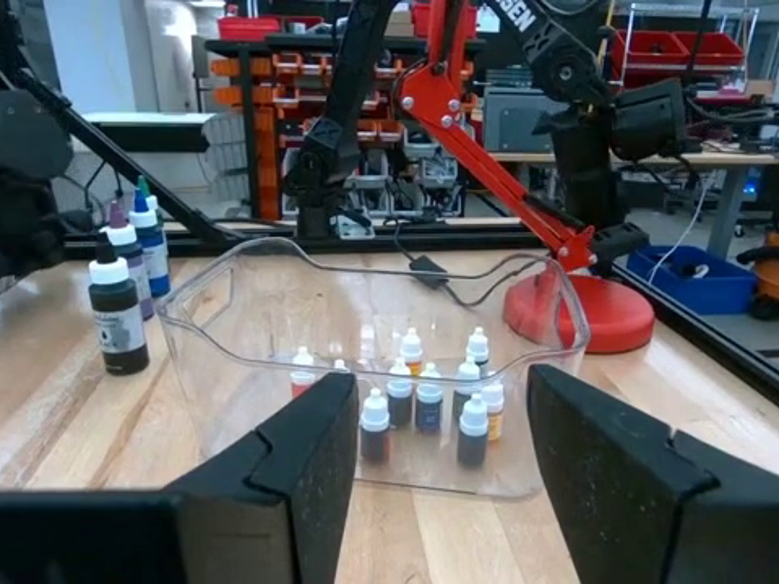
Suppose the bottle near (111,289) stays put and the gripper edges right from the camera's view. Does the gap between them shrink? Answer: no
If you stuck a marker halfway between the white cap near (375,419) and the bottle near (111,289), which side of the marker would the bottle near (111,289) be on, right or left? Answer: left
